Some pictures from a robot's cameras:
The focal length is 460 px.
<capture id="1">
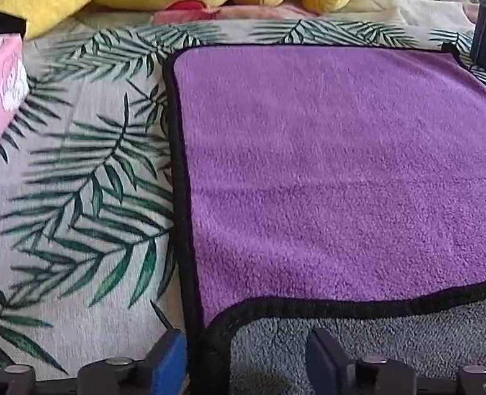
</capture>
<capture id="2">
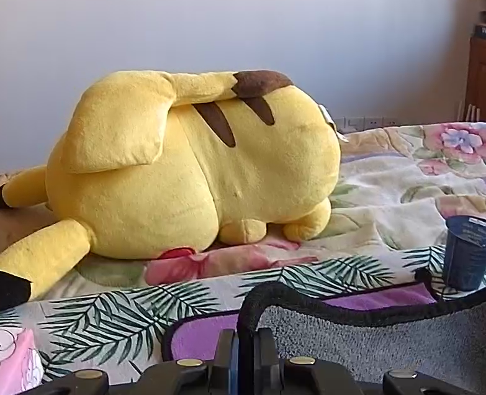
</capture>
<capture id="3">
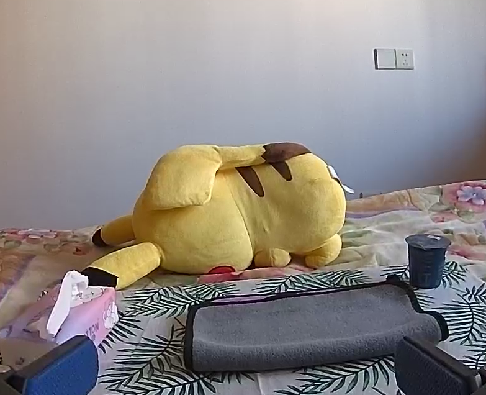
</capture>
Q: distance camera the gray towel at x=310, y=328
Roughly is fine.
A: 21 inches
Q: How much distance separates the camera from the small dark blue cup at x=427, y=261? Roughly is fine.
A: 24 inches
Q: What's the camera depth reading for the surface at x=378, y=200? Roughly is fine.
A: 43 inches
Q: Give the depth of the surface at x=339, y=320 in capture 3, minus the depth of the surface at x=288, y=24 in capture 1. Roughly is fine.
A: 4 inches
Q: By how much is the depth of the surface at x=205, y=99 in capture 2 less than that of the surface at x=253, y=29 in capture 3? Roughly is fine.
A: 45 inches
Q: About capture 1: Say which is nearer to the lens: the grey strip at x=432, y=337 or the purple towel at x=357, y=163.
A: the grey strip
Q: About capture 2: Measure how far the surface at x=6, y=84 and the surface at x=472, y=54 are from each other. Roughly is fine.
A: 70 inches
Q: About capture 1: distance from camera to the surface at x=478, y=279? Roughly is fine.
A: 8 inches
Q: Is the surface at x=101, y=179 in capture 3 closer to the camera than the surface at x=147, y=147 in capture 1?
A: no
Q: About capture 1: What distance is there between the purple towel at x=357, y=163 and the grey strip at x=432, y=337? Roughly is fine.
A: 5 inches
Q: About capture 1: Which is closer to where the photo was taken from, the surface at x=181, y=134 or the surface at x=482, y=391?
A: the surface at x=482, y=391
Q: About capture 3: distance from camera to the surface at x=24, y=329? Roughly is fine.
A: 18 inches
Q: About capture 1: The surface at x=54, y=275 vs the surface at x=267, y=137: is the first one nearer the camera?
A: yes
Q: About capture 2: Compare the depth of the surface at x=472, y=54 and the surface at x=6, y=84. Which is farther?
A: the surface at x=472, y=54
